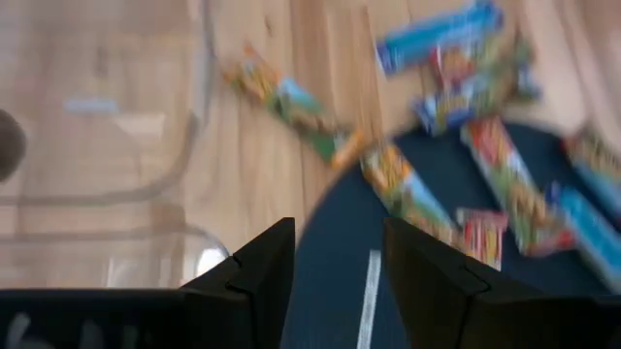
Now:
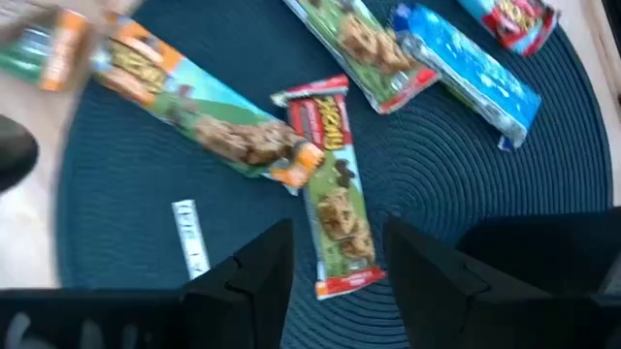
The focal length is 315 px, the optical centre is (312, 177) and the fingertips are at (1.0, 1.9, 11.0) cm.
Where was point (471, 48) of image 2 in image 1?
[606, 233]
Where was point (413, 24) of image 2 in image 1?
[563, 202]
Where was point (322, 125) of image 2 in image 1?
[485, 245]
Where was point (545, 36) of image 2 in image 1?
out of view
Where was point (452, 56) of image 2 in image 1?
[589, 234]
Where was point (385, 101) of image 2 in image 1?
[529, 247]
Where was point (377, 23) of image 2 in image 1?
[536, 193]
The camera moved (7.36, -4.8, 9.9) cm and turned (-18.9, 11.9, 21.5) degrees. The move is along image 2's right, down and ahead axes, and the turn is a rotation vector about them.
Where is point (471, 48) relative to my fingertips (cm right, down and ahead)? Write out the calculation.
Match in image 1: (606, 233)
Lens distortion: small, but the point shifts too little to triangulate reliably
Depth by eye ≈ 19.4 cm
Right of the camera = (x - centre x) * depth / focal length = (471 - 312) * 19.4 / 315 = 9.8 cm
Down from the camera = (y - centre y) * depth / focal length = (48 - 177) * 19.4 / 315 = -7.9 cm
Offset = (right, down, depth) - fingertips = (9.8, -7.9, 19.4) - (1.0, 1.9, 11.0) = (8.8, -9.8, 8.4) cm
Is that point where the fingertips would close? no
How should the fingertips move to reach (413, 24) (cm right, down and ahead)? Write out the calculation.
Match in image 1: (563, 202)
Lens distortion: too large to triangulate
Depth by eye ≈ 18.5 cm
Right of the camera = (x - centre x) * depth / focal length = (413 - 312) * 18.5 / 315 = 5.9 cm
Down from the camera = (y - centre y) * depth / focal length = (24 - 177) * 18.5 / 315 = -9.0 cm
Offset = (right, down, depth) - fingertips = (5.9, -9.0, 18.5) - (1.0, 1.9, 11.0) = (4.9, -10.9, 7.5) cm
Is that point where the fingertips would close? no
